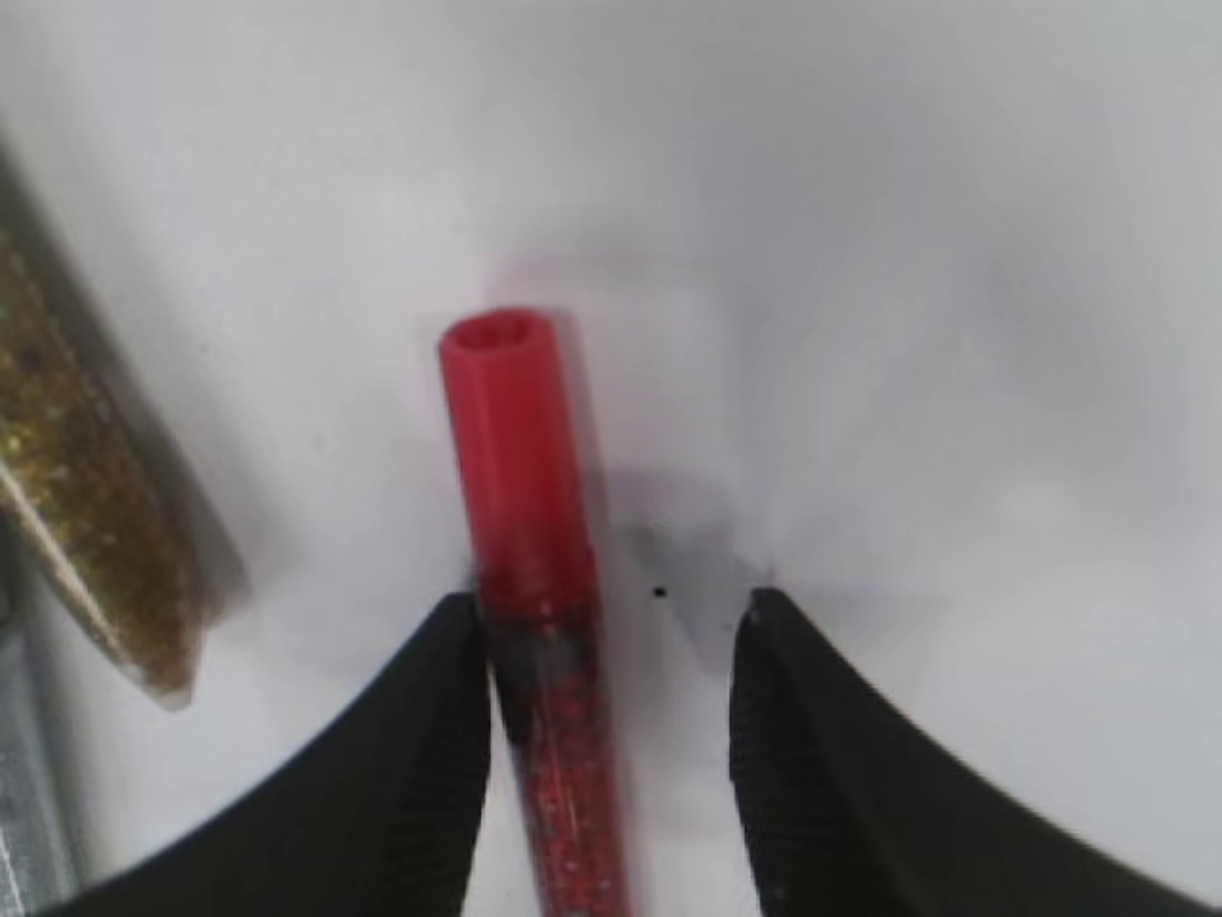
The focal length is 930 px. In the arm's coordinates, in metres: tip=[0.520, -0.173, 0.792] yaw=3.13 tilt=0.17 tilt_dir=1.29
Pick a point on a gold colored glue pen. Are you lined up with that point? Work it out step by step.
Gold colored glue pen: pixel (90, 514)
Spot straight below the gripper: (606, 619)
Error right in the image ≈ -0.055 m
Error up in the image ≈ 0.023 m
Image right, in the arm's axes = (cos(yaw), sin(yaw)) = (cos(3.13), sin(3.13)) = (-1.000, 0.012)
Image up, in the arm's axes = (-sin(yaw), cos(yaw)) = (-0.012, -1.000)
Move = error right × image right + error up × image up = -0.055 × (-1.000, 0.012) + 0.023 × (-0.012, -1.000) = (0.055, -0.024) m
Target = tip + move = (0.520, -0.173) + (0.055, -0.024) = (0.575, -0.197) m
Length of the move = √(0.055² + (-0.024)²) = 0.060 m
Lined up (within 0.02 m)? 0.060 ≥ 0.02, so no
